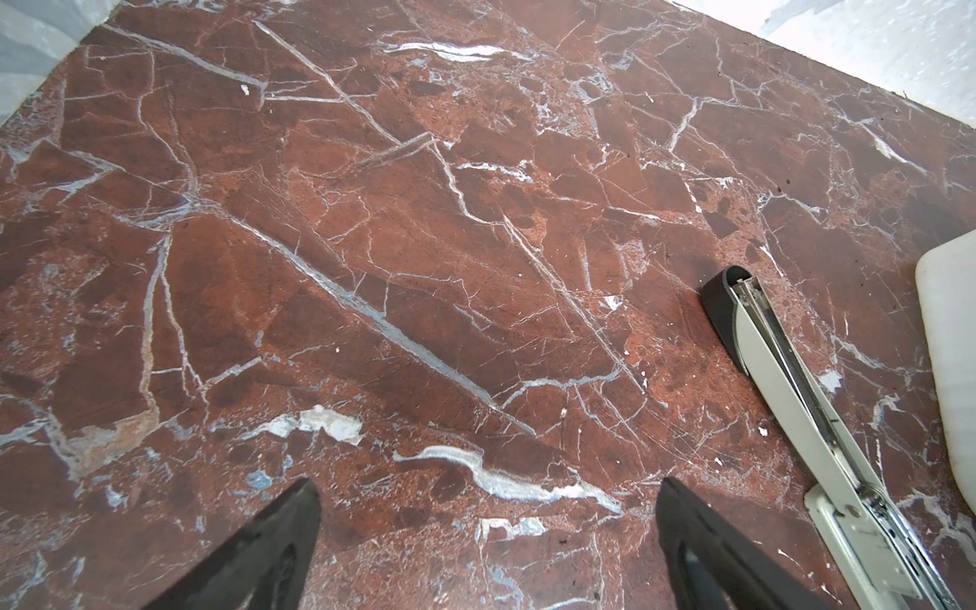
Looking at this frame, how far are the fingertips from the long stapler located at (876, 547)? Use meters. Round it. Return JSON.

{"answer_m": 0.25}

